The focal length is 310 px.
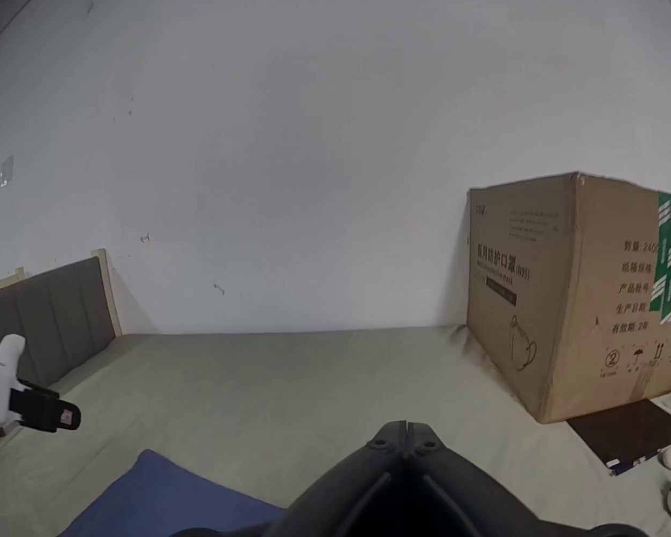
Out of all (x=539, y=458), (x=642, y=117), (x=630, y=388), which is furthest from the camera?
(x=642, y=117)

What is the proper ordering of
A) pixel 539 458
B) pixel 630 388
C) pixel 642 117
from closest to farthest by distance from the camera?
pixel 539 458, pixel 630 388, pixel 642 117

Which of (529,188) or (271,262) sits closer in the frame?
(529,188)

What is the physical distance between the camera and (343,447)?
0.491 metres

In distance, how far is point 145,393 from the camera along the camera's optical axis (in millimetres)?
702

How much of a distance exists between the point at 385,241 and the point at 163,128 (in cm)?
98.6

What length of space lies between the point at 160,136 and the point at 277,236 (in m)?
0.656

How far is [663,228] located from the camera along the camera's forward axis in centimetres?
34.6

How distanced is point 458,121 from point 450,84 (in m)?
0.141

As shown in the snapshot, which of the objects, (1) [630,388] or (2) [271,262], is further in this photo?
(2) [271,262]

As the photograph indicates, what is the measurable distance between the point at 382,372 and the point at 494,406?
301mm

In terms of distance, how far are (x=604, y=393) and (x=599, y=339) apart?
0.146 m

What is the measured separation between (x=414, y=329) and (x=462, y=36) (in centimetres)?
110.0

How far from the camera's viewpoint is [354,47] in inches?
36.04

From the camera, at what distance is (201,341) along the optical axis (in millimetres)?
1051

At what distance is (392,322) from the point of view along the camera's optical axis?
108.1 centimetres

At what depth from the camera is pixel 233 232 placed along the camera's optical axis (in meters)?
1.084

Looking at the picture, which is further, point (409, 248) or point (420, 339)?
point (409, 248)

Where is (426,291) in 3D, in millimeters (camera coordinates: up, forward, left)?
(-81, 1049, -322)

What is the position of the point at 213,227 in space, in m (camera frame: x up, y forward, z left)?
(0.154, 1.089, 0.453)

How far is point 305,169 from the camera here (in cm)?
101.7

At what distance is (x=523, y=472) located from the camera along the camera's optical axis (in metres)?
0.351

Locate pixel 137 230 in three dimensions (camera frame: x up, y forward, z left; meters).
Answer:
(0.171, 1.127, 0.834)
